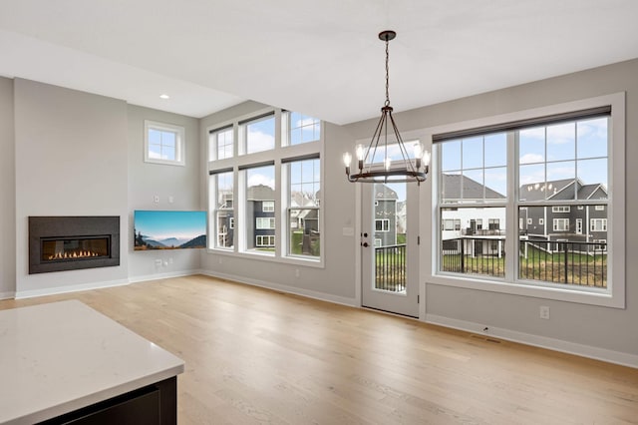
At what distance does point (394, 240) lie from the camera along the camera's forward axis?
15.8 feet

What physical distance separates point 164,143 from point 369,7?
619 centimetres

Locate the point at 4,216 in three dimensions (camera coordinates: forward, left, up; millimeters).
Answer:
(5566, 4796, -68)

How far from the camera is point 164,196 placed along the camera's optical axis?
290 inches

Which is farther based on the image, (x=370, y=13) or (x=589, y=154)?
(x=589, y=154)

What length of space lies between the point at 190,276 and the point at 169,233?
103 cm

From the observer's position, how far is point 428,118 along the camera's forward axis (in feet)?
14.5

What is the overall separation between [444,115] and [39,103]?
6.05 m

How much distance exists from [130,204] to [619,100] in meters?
7.25

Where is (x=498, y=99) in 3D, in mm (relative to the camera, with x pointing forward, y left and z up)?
(3889, -1917, 1205)

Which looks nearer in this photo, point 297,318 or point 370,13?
point 370,13

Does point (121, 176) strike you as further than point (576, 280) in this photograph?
Yes

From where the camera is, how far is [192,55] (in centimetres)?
304

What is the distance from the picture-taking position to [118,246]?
657 centimetres

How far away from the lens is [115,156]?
21.4 feet

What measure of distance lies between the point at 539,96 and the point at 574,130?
0.47 meters

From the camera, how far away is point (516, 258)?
12.7 feet

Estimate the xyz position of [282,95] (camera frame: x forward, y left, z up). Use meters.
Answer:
(3.98, 0.40, 1.28)

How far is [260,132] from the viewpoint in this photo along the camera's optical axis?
6.75 meters

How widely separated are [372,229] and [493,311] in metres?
1.78

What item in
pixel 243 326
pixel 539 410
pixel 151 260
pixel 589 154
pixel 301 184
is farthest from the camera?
pixel 151 260

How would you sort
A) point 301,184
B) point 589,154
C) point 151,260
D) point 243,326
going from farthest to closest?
point 151,260, point 301,184, point 243,326, point 589,154

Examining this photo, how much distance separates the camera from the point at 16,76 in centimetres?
546
